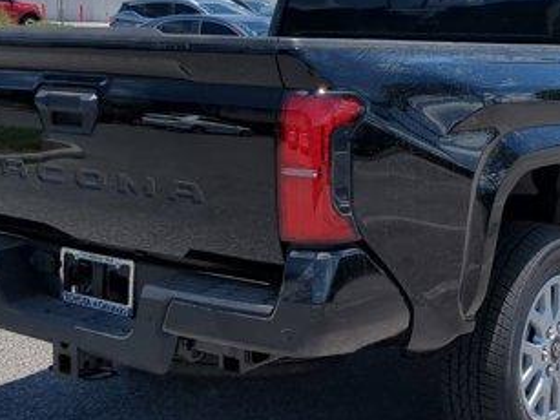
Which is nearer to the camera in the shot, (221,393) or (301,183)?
(301,183)

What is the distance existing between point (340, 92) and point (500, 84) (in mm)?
750

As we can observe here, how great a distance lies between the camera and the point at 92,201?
3.50 metres

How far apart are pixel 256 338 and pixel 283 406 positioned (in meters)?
1.55

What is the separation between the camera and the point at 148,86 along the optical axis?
3276 millimetres

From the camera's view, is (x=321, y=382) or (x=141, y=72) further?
(x=321, y=382)

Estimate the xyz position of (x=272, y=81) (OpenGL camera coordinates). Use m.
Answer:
(-0.02, 0.35, -3.01)

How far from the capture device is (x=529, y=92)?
3624 mm

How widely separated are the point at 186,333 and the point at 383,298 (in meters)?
0.57

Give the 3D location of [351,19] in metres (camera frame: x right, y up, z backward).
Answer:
(0.33, 0.88, -5.03)

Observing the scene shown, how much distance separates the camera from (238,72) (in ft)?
10.0

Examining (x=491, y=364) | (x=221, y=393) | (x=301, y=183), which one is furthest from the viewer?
(x=221, y=393)

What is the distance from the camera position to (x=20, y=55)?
12.0ft

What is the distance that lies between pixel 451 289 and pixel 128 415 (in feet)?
5.60

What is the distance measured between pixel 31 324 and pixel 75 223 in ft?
1.14

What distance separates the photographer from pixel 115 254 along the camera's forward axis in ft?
11.6

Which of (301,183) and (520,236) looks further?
(520,236)

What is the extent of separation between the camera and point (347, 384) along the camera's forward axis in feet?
15.7

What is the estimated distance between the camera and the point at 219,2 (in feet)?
91.5

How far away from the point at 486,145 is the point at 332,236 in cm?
68

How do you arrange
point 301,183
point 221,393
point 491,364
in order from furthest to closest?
point 221,393, point 491,364, point 301,183

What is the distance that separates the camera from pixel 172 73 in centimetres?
322

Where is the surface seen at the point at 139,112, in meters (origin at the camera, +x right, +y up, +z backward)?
(-0.41, 0.29, -3.28)
